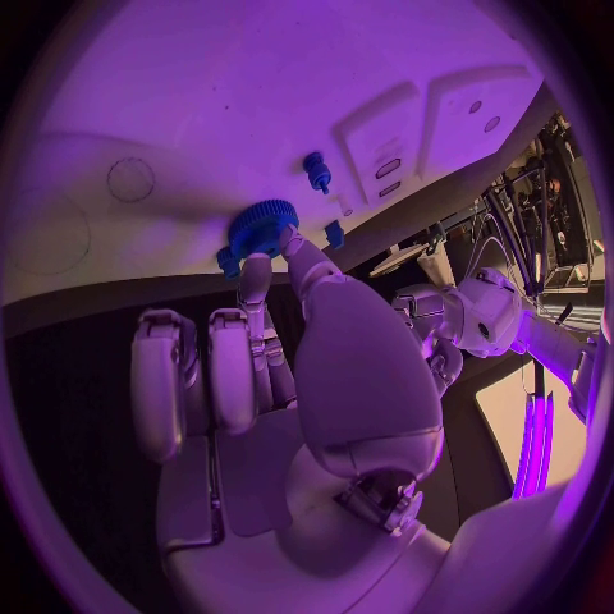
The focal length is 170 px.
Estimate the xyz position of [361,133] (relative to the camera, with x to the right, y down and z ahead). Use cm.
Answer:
(3.4, -7.9, 7.6)

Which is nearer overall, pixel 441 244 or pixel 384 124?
pixel 384 124

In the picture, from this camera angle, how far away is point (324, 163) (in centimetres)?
9.8

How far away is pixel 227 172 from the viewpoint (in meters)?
0.075

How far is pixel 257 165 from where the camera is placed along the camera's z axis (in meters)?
0.081

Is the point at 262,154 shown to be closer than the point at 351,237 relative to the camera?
Yes

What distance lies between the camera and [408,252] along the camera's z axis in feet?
4.126

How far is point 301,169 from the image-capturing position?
9.7 cm

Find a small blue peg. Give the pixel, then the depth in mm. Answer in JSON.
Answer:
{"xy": [316, 168], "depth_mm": 90}

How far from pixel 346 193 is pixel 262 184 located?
82mm

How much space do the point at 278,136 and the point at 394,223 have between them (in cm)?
29.6

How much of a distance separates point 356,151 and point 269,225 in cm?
7.2

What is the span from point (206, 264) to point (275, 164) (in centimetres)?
10.4

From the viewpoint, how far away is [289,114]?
0.196ft

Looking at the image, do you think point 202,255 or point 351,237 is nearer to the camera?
point 202,255

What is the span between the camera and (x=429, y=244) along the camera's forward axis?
45.56 inches

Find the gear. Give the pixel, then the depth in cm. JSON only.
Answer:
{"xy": [261, 229], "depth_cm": 11.9}

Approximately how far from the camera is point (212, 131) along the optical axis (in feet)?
0.169

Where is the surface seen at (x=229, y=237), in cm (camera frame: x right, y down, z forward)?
(-5.6, -4.3, 12.2)
